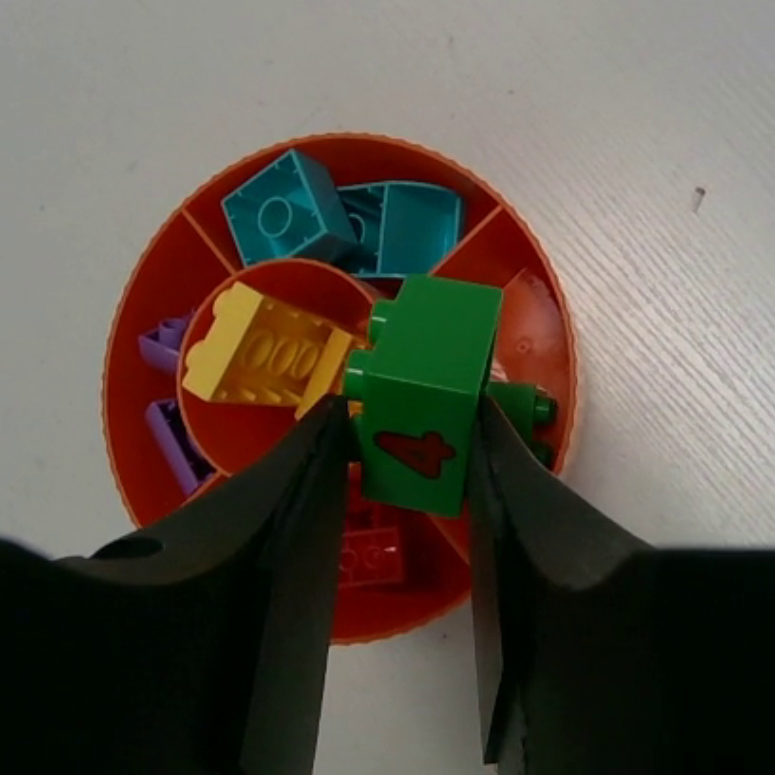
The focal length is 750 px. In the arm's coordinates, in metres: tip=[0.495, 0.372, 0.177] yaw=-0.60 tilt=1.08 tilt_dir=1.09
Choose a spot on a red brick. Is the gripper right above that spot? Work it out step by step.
Red brick: at (369, 551)
Where the gripper would land: (409, 413)
Error right in the picture ≈ -0.035 m
Error up in the picture ≈ -0.036 m
Picture right, in the arm's axes = (cos(yaw), sin(yaw)) = (cos(-0.60), sin(-0.60)) = (0.825, -0.565)
Picture up, in the arm's axes = (-sin(yaw), cos(yaw)) = (0.565, 0.825)
Move = error right × picture right + error up × picture up = -0.035 × (0.825, -0.565) + (-0.036) × (0.565, 0.825) = (-0.049, -0.010) m
Goal = tip + move = (0.495, 0.372) + (-0.049, -0.010) = (0.446, 0.362) m
Distance to move = √((-0.049)² + (-0.010)²) = 0.050 m
Lined up (within 0.02 m)? 0.050 ≥ 0.02, so no
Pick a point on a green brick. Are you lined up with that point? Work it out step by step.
Green brick: at (426, 392)
Where the gripper would land: (409, 413)
Error right in the picture ≈ 0.008 m
Error up in the picture ≈ 0.002 m
Picture right, in the arm's axes = (cos(yaw), sin(yaw)) = (cos(-0.60), sin(-0.60)) = (0.825, -0.565)
Picture up, in the arm's axes = (-sin(yaw), cos(yaw)) = (0.565, 0.825)
Move = error right × picture right + error up × picture up = 0.008 × (0.825, -0.565) + 0.002 × (0.565, 0.825) = (0.008, -0.003) m
Goal = tip + move = (0.495, 0.372) + (0.008, -0.003) = (0.503, 0.369) m
Distance to move = √(0.008² + (-0.003)²) = 0.009 m
Lined up (within 0.02 m)? 0.009 < 0.02, so yes
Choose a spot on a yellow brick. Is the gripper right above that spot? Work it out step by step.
Yellow brick: at (266, 354)
Where the gripper would land: (409, 413)
Error right in the picture ≈ -0.053 m
Error up in the picture ≈ 0.019 m
Picture right, in the arm's axes = (cos(yaw), sin(yaw)) = (cos(-0.60), sin(-0.60)) = (0.825, -0.565)
Picture up, in the arm's axes = (-sin(yaw), cos(yaw)) = (0.565, 0.825)
Move = error right × picture right + error up × picture up = -0.053 × (0.825, -0.565) + 0.019 × (0.565, 0.825) = (-0.033, 0.046) m
Goal = tip + move = (0.495, 0.372) + (-0.033, 0.046) = (0.462, 0.418) m
Distance to move = √((-0.033)² + 0.046²) = 0.057 m
Lined up (within 0.02 m)? 0.057 ≥ 0.02, so no
